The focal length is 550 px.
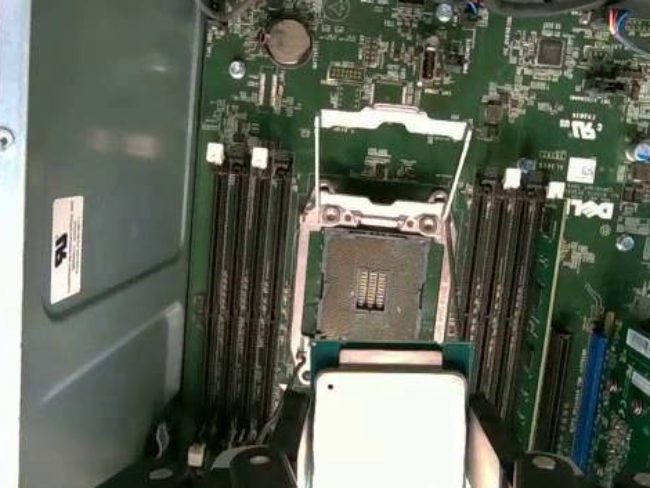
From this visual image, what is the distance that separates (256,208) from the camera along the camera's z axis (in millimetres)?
268

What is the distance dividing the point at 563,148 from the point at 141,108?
0.190 meters

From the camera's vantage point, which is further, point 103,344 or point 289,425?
point 103,344

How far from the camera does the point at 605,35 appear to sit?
0.811ft

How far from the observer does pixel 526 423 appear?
260 mm

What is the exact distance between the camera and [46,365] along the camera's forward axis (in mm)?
162

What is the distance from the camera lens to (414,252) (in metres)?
0.265

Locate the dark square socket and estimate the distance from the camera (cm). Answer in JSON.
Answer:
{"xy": [374, 285], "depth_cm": 26.9}

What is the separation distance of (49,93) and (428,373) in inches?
4.87

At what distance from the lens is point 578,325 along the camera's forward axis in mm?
268

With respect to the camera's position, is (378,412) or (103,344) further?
(103,344)

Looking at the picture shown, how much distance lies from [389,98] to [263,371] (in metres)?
0.148

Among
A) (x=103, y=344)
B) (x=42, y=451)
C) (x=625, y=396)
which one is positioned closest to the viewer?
(x=42, y=451)

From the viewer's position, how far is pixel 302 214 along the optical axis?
0.265 meters

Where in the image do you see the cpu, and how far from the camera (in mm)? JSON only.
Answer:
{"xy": [389, 441], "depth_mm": 149}

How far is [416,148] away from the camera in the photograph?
261mm

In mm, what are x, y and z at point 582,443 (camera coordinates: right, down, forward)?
(131, 101, 271)

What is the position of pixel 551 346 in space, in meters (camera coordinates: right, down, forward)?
(0.113, 0.051, 0.267)

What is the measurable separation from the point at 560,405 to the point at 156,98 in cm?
23.8
